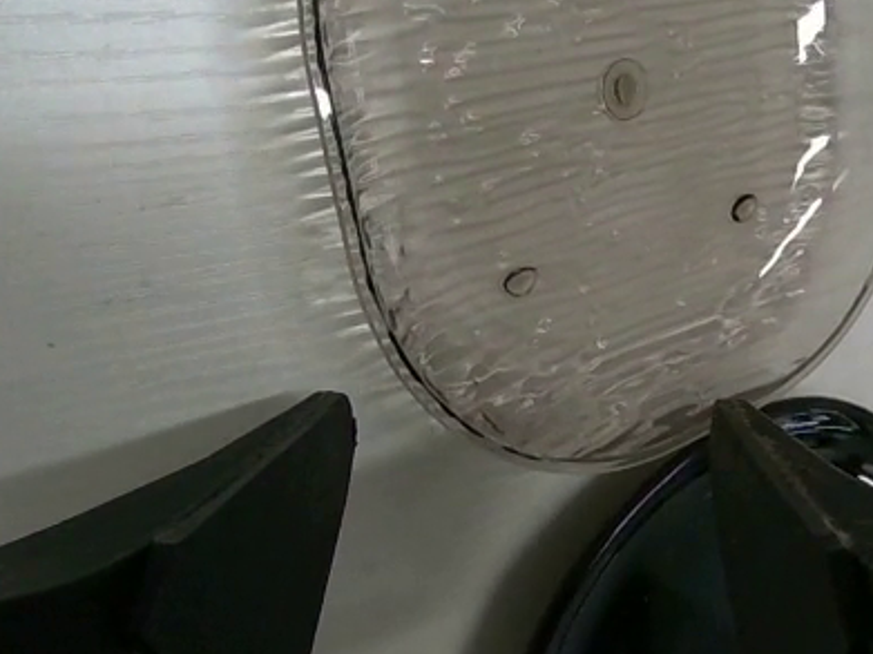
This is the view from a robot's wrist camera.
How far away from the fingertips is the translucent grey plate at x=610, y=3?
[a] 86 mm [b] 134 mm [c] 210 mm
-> a
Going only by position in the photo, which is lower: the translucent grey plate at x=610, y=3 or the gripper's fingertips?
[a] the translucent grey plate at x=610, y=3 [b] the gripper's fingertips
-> b
